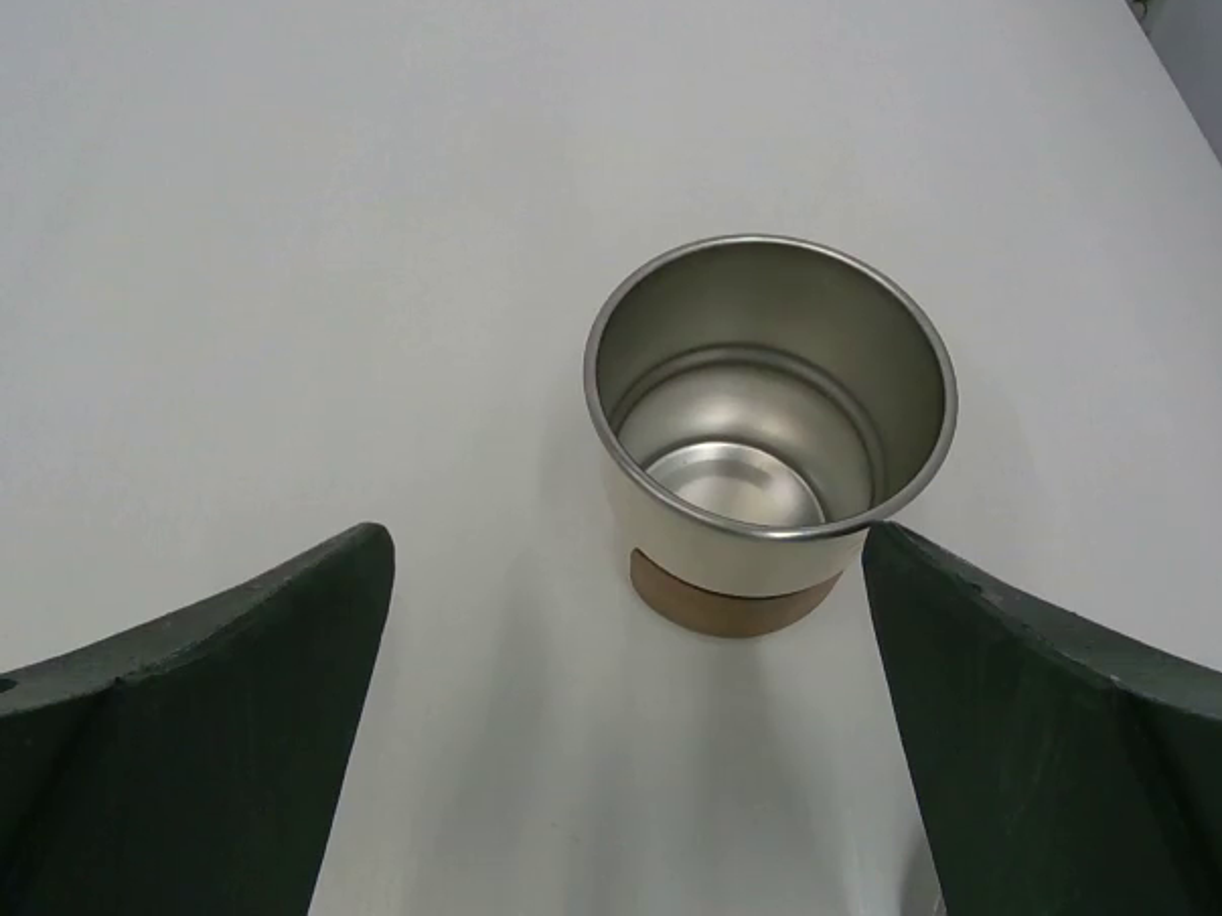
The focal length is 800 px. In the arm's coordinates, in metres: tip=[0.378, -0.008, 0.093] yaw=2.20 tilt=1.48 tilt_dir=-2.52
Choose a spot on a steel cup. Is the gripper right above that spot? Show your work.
Steel cup: at (769, 422)
Where the gripper would land: (624, 678)
Error right in the image ≈ 0.041 m
Error up in the image ≈ 0.067 m
Image right, in the arm's axes = (cos(yaw), sin(yaw)) = (cos(2.20), sin(2.20)) = (-0.589, 0.808)
Image up, in the arm's axes = (-sin(yaw), cos(yaw)) = (-0.808, -0.589)
Move = error right × image right + error up × image up = 0.041 × (-0.589, 0.808) + 0.067 × (-0.808, -0.589) = (-0.078, -0.006) m
New position = tip + move = (0.378, -0.008) + (-0.078, -0.006) = (0.300, -0.014) m
Distance to move = √((-0.078)² + (-0.006)²) = 0.078 m
Lined up (within 0.02 m)? 0.078 ≥ 0.02, so no
